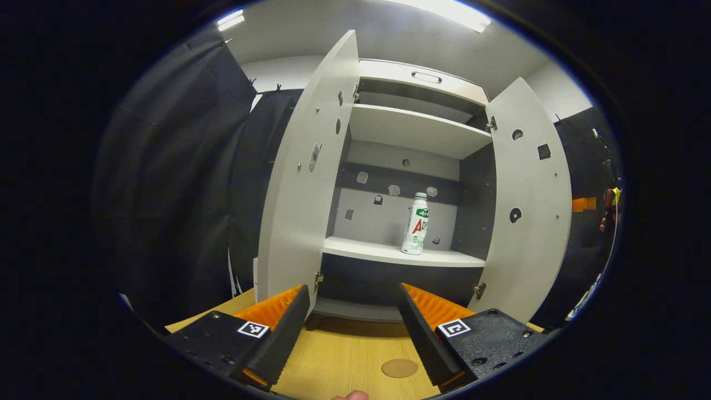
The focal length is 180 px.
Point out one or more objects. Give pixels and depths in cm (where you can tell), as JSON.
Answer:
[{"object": "round brown disc", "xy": [399, 368]}, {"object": "counter", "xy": [350, 356]}, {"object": "bottle", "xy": [415, 224], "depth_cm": 47.9}, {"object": "cabinet", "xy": [414, 133], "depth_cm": 55.0}]

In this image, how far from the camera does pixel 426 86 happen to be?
0.434 metres

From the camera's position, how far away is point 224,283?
68.2 cm

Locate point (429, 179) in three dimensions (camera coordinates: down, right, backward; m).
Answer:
(-0.112, 0.311, -0.684)

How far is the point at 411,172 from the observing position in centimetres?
68.9

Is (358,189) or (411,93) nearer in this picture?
(411,93)

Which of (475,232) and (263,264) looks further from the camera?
(475,232)

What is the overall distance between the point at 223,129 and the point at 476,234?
1.216 meters

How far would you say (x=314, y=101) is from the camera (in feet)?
0.644

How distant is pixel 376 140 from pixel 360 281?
637 mm

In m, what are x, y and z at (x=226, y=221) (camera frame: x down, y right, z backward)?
(0.108, -0.661, -0.743)

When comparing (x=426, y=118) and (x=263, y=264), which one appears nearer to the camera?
(x=263, y=264)

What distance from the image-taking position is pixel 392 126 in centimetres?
53.8

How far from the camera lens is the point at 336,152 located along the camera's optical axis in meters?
0.381

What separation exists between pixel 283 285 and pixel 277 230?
0.298 ft

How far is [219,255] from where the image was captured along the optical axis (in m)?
0.667

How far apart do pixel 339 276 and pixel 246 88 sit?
128.6 centimetres

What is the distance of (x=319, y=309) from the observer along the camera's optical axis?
1.357ft
